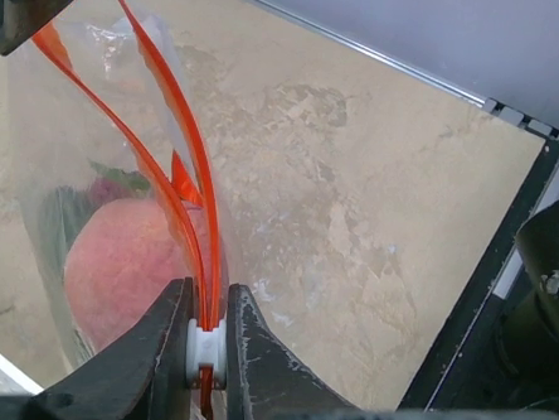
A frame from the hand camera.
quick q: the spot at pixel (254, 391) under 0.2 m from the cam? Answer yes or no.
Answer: Yes
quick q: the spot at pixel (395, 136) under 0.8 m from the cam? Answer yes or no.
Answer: Yes
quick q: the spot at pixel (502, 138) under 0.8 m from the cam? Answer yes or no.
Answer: Yes
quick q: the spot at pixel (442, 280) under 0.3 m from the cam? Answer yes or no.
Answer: No
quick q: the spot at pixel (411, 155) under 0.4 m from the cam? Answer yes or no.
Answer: No
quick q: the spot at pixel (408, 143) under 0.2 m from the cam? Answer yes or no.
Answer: No
